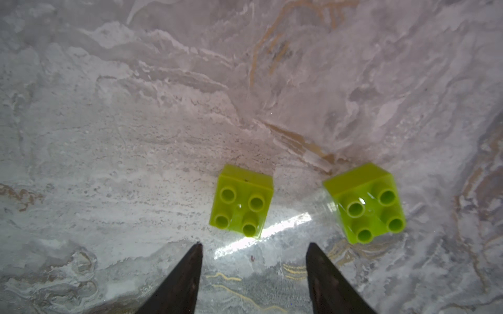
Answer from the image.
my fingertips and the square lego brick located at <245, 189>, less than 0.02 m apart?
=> No.
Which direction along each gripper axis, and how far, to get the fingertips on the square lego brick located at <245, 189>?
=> Left: 0.004 m, then up: 0.027 m, then forward: 0.018 m.
